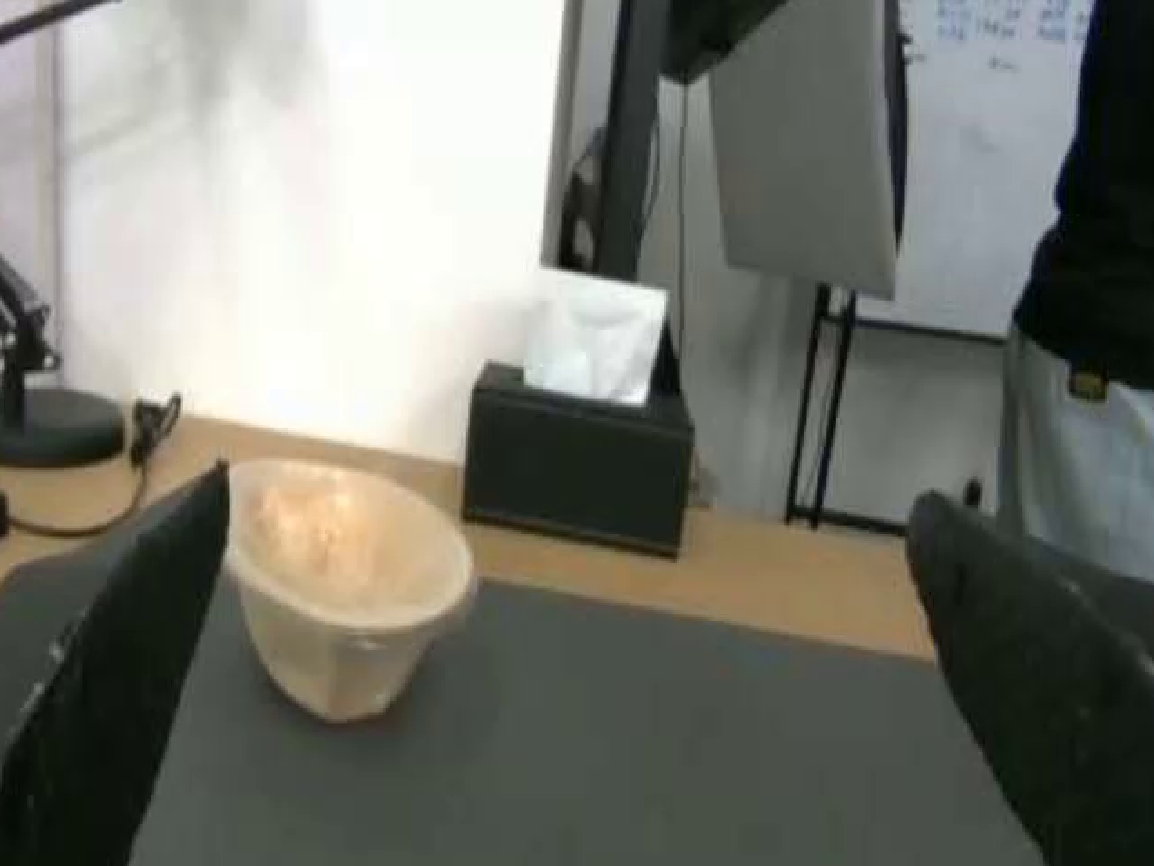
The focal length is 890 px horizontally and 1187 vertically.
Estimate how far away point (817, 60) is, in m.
1.82
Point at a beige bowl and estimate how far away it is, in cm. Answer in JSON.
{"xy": [351, 567], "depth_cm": 58.9}
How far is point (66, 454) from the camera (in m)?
0.79
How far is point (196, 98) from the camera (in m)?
0.93
